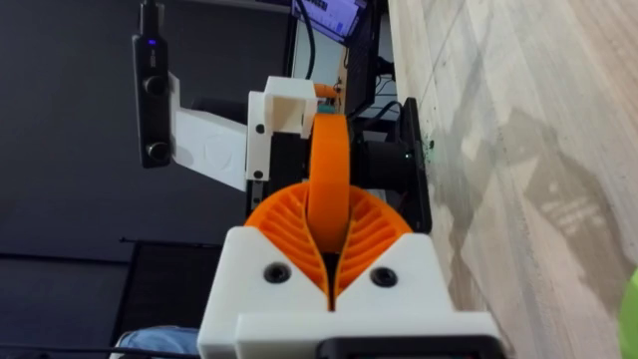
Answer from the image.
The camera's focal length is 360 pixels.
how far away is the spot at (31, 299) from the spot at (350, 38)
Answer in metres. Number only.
2.28
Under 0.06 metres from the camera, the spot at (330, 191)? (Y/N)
N
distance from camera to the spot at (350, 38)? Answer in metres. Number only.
1.12
